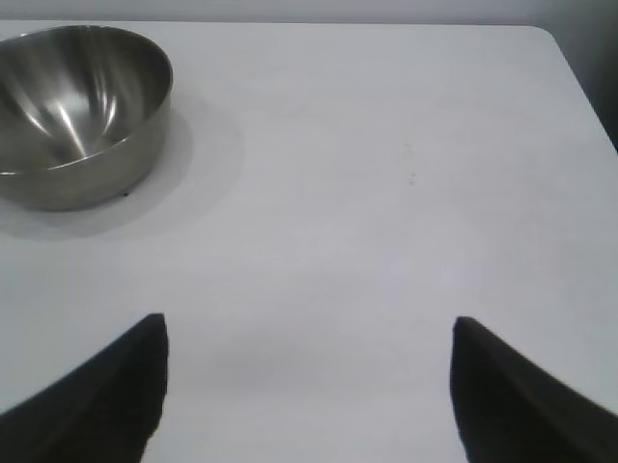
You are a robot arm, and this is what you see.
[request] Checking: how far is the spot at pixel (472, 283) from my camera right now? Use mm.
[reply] The spot at pixel (472, 283) sits about 379 mm away.
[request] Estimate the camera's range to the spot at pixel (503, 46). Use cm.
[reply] I'd estimate 59.0 cm.
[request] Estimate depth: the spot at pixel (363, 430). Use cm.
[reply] I'd say 31.0 cm.
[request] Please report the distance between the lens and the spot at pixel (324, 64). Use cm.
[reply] It's roughly 57.1 cm from the lens.
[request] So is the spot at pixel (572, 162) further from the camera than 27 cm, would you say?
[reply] Yes.
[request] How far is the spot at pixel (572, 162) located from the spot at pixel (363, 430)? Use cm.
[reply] Straight line: 31.8 cm.
